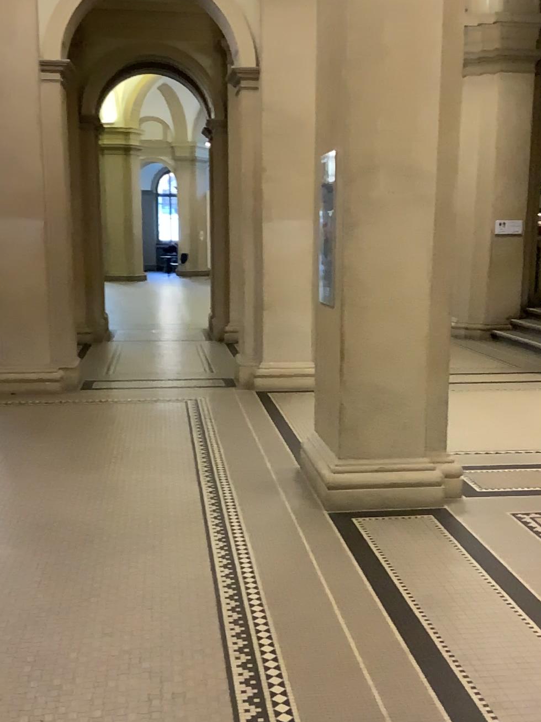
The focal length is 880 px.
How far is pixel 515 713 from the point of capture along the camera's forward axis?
292cm

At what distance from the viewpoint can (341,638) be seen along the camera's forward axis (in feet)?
11.4

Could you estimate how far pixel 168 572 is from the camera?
414cm

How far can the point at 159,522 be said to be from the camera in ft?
15.8

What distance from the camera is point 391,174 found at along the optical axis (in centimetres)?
494

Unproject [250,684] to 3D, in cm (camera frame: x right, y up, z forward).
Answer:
(-7, -116, 313)

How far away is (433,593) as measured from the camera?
393 cm

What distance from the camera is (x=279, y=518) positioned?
490cm

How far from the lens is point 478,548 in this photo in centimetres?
448

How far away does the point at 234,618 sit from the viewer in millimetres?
3667

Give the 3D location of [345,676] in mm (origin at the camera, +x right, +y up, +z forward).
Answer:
(277, -1153, 3186)
